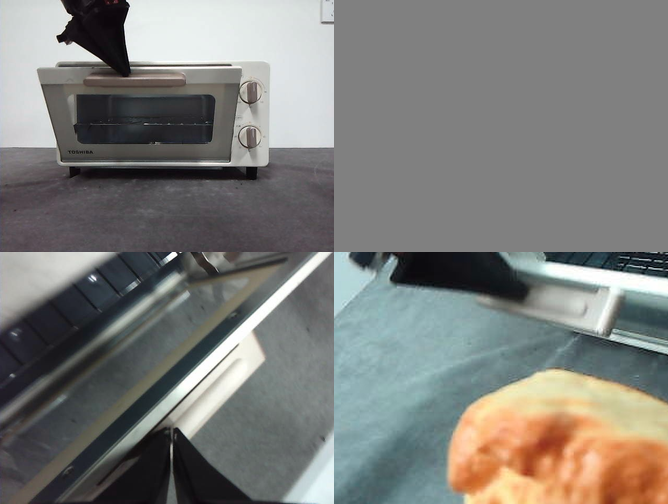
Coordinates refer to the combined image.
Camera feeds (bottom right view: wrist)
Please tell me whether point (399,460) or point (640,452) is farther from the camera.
point (399,460)
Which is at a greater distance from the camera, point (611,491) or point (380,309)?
point (380,309)
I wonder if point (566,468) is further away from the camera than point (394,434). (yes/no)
no
